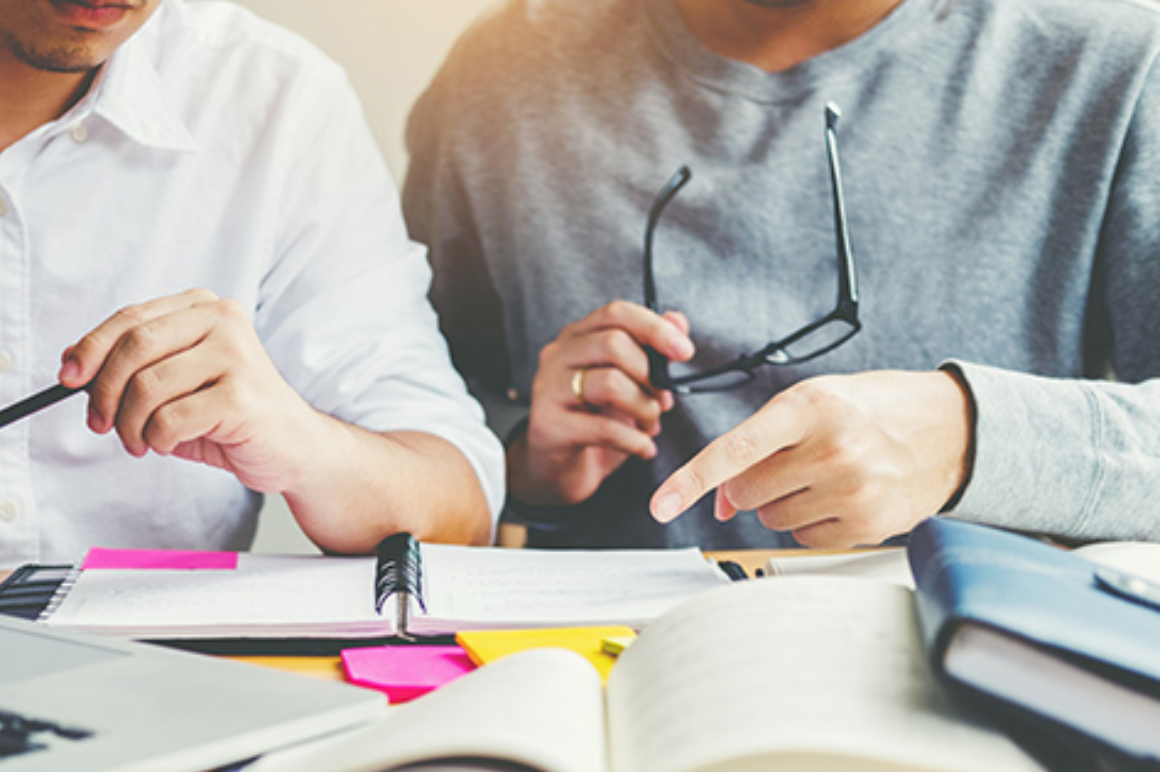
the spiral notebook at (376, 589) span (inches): 12.5
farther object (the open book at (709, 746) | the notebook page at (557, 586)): notebook page
